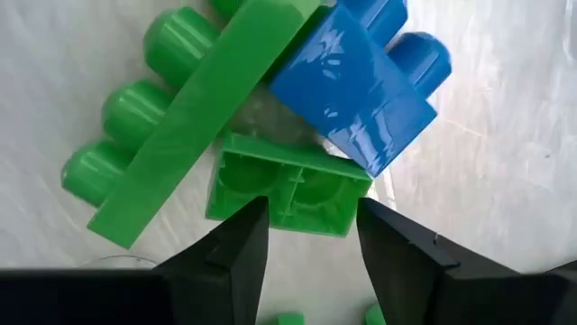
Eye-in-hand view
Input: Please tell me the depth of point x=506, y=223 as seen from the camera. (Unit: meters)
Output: 0.209 meters
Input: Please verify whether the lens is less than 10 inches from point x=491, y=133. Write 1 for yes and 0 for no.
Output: 1
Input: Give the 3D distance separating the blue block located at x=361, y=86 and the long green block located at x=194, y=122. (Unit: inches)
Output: 2.5 inches
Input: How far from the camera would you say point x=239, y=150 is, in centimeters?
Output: 10.8 centimeters
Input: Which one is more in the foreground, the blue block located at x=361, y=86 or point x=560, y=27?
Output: the blue block located at x=361, y=86
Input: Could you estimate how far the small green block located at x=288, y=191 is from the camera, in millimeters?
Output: 120 millimeters
